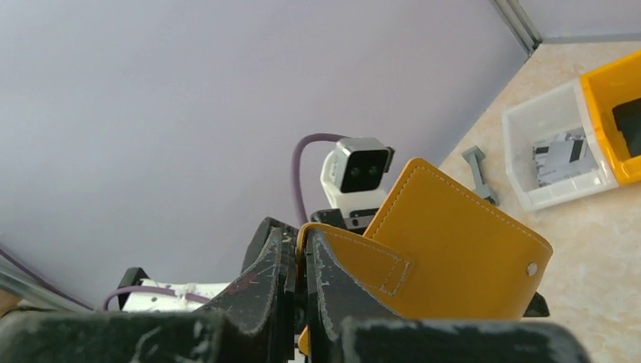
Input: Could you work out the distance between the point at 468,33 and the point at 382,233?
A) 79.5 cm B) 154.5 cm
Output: A
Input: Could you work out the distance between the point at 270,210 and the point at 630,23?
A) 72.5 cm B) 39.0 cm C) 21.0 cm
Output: A
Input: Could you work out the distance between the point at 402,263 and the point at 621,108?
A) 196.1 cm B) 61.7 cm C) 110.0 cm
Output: B
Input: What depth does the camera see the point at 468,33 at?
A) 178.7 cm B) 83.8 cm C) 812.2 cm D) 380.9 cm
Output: B
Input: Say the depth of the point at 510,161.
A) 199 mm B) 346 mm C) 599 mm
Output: C
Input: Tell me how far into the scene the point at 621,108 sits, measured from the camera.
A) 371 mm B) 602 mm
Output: B
